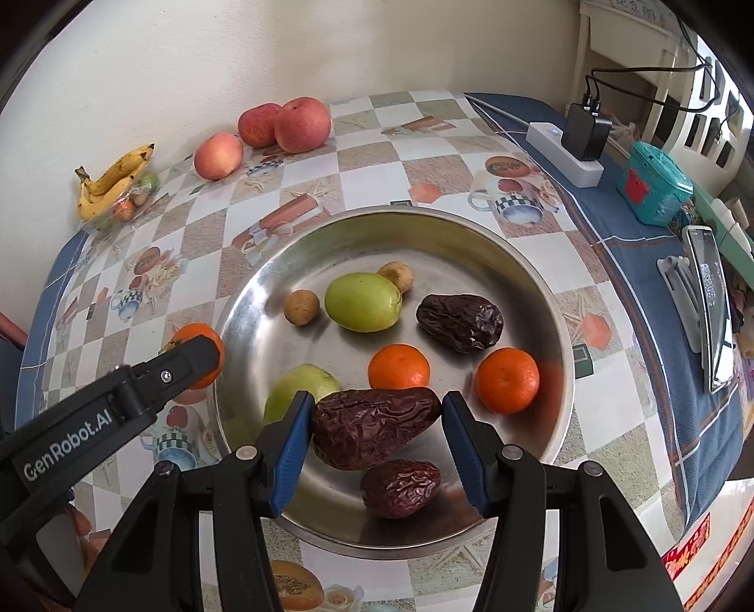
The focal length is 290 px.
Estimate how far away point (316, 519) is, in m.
0.133
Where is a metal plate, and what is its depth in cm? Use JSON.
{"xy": [451, 255], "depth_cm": 21.2}
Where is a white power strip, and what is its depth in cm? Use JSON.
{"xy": [543, 137], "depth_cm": 27.0}
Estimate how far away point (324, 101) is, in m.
0.387
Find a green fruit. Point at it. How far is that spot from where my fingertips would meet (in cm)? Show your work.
Where the fingertips would meet: pixel (378, 403), depth ≈ 12.9 cm
Green fruit: pixel (359, 300), depth ≈ 17.7 cm
Ahead = object depth - fingertip depth = 17.7 - 12.9 = 4.8 cm
Right of the fingertips ≈ -1.1 cm
Down from the fingertips ≈ -5.1 cm
Distance = √(ahead² + right² + down²) = √(4.8² + (-1.1)² + (-5.1)²) = 7.1 cm
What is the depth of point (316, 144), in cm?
31.5
